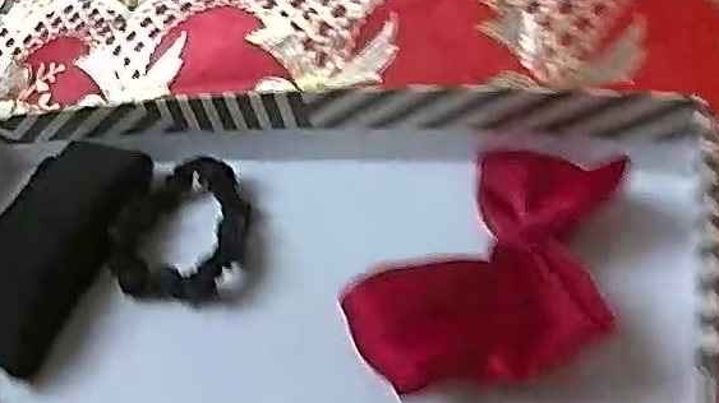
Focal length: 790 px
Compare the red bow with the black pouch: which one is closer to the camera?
the red bow
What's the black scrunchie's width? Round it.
6 cm
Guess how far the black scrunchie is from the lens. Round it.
29 cm
